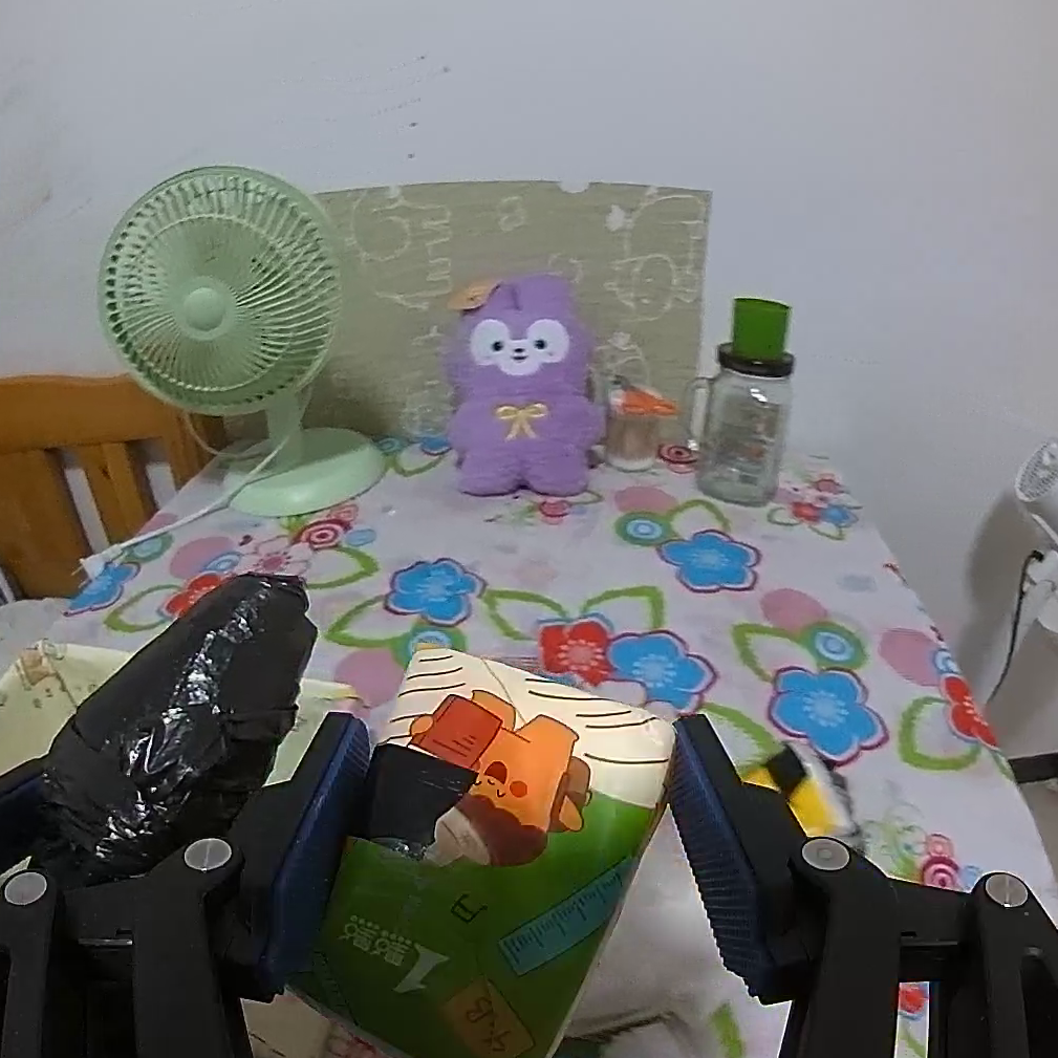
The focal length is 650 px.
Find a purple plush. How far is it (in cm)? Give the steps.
Location: (518, 359)
Endpoints: (454, 390), (586, 382)
Span in pixels = sqrt((586 - 454)^2 + (390 - 382)^2) = 132 px
Actual span: about 12.4 cm
Depth = focal length * actual span / span in pixels = 650 * 12.4 / 132 = 61.1 cm
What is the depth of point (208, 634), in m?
0.121
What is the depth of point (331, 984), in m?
0.082
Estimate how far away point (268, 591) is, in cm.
12.9
